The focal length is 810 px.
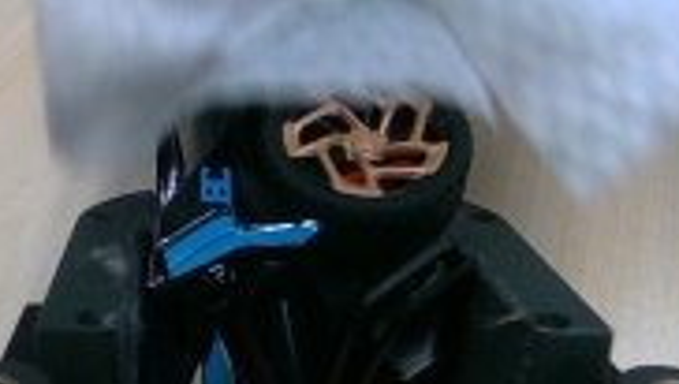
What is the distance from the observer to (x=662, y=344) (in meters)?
0.15

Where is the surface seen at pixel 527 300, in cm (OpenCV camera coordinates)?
(1.7, 1.0, 7.8)

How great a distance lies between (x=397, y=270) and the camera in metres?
0.09

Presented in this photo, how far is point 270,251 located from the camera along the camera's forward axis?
82 millimetres

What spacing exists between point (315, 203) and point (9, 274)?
3.55 inches

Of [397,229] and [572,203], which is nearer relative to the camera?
[397,229]

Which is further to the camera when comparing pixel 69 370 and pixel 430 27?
pixel 430 27

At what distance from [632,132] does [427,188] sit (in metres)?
0.03

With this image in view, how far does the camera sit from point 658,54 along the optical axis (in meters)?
0.09

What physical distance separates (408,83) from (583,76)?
0.02 meters

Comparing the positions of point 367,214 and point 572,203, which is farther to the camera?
point 572,203

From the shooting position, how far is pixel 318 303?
3.31 inches

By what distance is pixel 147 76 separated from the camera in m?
0.08

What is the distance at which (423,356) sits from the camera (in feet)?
0.28

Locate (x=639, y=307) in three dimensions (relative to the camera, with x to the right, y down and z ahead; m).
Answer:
(0.052, 0.020, 0.151)

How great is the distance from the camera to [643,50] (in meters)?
0.09

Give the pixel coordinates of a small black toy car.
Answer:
(318, 221)
